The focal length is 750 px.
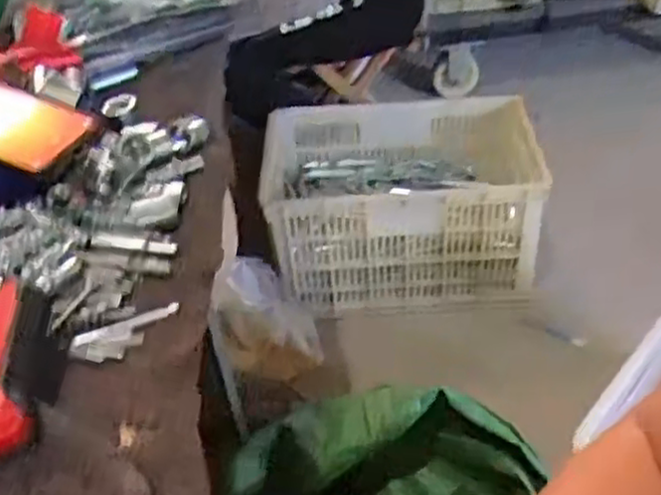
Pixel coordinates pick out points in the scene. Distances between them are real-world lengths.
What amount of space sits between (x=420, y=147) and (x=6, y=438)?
1162mm

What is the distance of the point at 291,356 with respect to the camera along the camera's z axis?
4.400 feet

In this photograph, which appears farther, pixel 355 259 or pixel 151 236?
pixel 355 259

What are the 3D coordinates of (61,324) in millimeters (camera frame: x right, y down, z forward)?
(-187, 55, 528)

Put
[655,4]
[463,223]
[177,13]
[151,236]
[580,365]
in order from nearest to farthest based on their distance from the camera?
1. [151,236]
2. [177,13]
3. [463,223]
4. [580,365]
5. [655,4]

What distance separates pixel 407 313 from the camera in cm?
136.1

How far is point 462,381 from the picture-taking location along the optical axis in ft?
4.658

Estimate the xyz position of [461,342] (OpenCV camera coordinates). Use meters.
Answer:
(0.248, 0.180, 1.386)

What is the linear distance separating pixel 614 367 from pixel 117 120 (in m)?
1.095

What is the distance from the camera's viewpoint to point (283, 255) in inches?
52.11

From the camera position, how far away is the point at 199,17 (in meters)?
0.874

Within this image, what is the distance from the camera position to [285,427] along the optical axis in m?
0.847

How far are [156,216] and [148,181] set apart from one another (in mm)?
66

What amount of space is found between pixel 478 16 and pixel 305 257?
1.016 m

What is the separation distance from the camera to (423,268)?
1.325m

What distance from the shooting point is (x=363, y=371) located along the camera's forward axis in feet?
4.598

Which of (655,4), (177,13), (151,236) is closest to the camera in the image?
(151,236)

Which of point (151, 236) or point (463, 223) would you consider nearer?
point (151, 236)

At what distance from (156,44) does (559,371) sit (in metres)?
0.954

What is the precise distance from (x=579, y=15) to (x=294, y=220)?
115.7 cm

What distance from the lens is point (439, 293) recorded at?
1346 mm

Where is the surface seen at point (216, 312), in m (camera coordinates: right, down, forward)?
(-0.191, 0.112, 1.266)

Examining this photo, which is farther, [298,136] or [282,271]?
[298,136]
